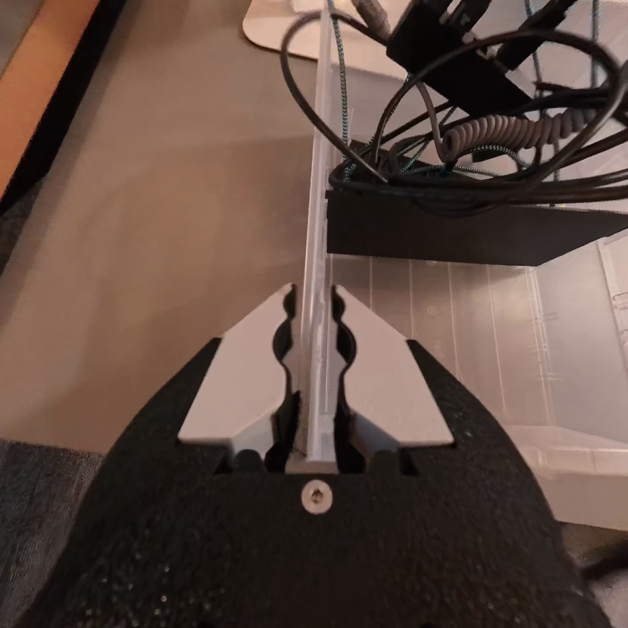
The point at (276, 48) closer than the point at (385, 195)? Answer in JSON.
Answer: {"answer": false}
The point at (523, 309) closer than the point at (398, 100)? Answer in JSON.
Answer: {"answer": false}
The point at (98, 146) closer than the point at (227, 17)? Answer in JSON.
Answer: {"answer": true}
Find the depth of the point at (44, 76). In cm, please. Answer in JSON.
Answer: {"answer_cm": 22.7}
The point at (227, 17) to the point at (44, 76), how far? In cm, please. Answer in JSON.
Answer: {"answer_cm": 19.6}
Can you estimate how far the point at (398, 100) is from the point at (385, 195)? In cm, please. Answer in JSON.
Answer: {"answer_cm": 7.5}
